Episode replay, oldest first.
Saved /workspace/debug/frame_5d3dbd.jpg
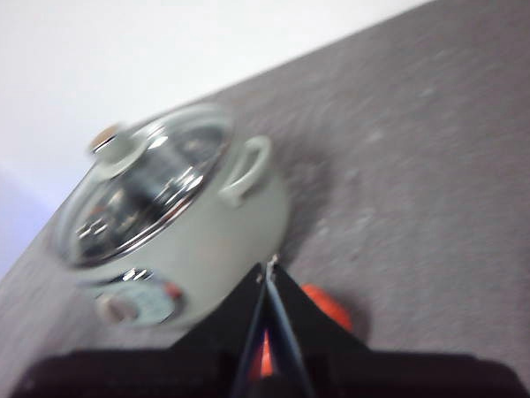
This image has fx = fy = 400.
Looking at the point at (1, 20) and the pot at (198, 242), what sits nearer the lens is the pot at (198, 242).
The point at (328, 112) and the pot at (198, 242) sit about 13 in from each other.
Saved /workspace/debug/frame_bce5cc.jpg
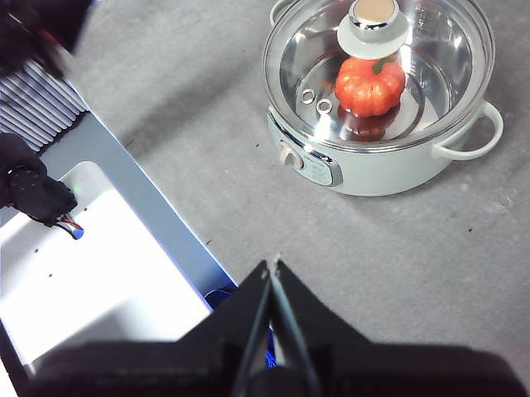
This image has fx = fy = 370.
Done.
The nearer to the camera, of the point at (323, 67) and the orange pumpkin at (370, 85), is the orange pumpkin at (370, 85).
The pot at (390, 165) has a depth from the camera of 15 in.
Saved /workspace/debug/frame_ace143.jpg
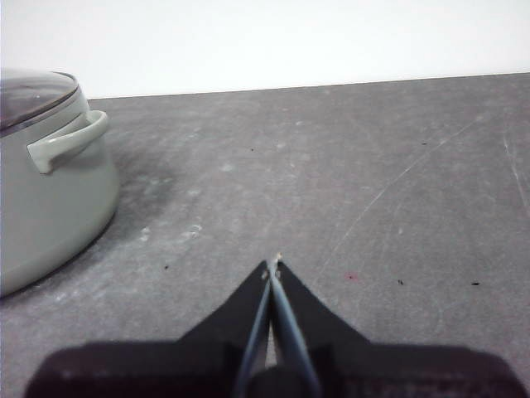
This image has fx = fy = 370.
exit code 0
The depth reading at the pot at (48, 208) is 12 in.
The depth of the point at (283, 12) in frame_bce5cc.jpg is 18 in.
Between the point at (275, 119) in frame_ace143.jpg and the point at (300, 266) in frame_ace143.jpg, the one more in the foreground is the point at (300, 266) in frame_ace143.jpg.
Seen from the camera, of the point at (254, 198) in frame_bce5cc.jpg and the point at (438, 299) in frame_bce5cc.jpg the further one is the point at (254, 198) in frame_bce5cc.jpg.
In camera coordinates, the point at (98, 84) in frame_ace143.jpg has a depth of 32 in.
